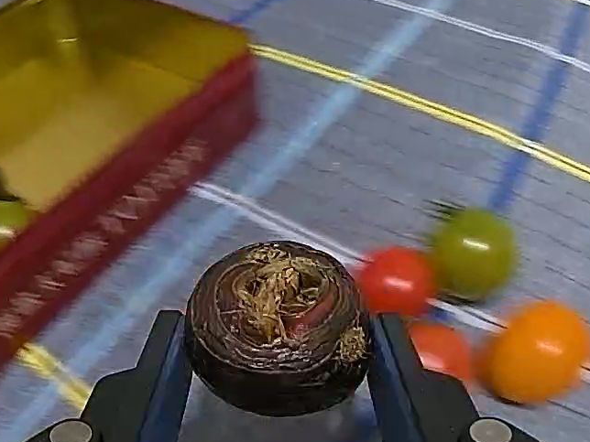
Q: If a reach ended at the green tomato near [472, 249] instead of the dark brown round fruit near [278, 339], which way must the arm go to fix it, left or right?
A: left
Q: In standard pixel coordinates, does the dark brown round fruit near [278, 339] have a larger x-coordinate than the green tomato near [472, 249]?
A: no
Q: Working up from the photo's lower edge, would the orange tomato near [442, 348] be met sooner than the green tomato near [472, 249]?
A: yes
Q: Panning which way, left or right, would be a mistake if you want the orange tomato near [442, 348] centred in the shot?
A: left
Q: If a torch held at the camera lights two identical objects, which ends up lit more weakly, the orange tomato near [442, 348] or the dark brown round fruit near [278, 339]?
A: the orange tomato
Q: Suppose the orange tomato near [442, 348] gets nudged to the right in the picture; would it end up more centred?
A: no
